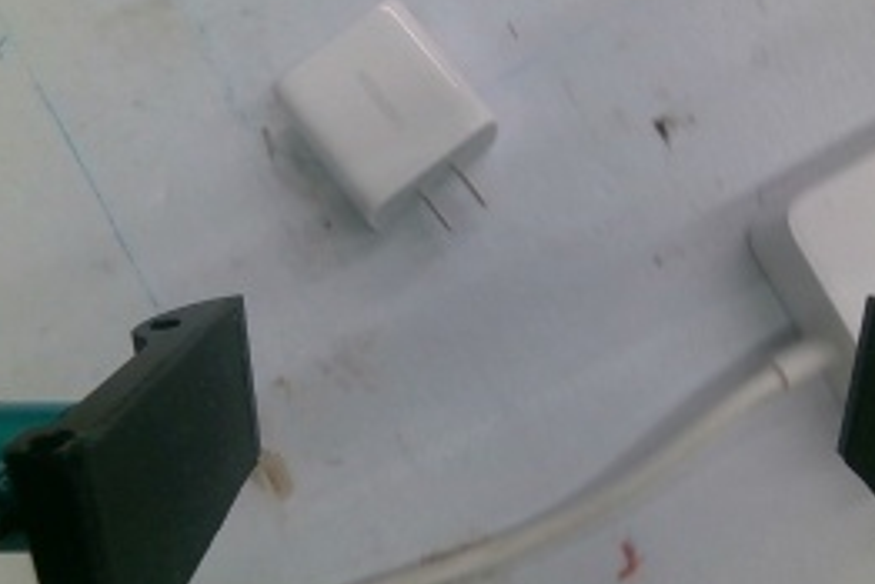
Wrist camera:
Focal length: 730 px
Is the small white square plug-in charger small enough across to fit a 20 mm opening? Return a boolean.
False

